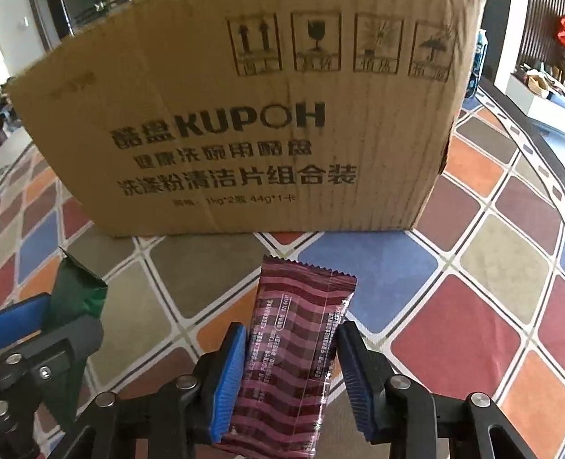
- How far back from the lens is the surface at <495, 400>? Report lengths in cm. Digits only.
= 9.7
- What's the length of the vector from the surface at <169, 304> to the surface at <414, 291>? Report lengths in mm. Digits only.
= 146
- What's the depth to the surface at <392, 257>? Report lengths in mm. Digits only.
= 162
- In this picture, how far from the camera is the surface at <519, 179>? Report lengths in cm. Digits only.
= 19.7
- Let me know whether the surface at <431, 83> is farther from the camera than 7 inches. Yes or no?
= no
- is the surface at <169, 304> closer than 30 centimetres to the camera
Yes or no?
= yes
